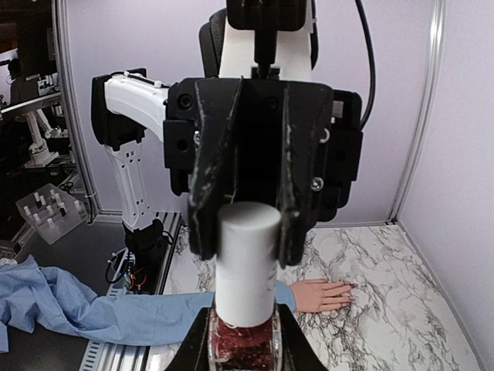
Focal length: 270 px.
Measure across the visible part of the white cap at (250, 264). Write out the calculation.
True span: about 1.5 cm
Opposite edges: (216, 263), (276, 266)
Span in the image = sqrt((276 - 216)^2 + (266 - 263)^2) = 60 px
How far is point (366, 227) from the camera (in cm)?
76.9
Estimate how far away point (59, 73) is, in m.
0.577
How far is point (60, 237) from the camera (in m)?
0.690
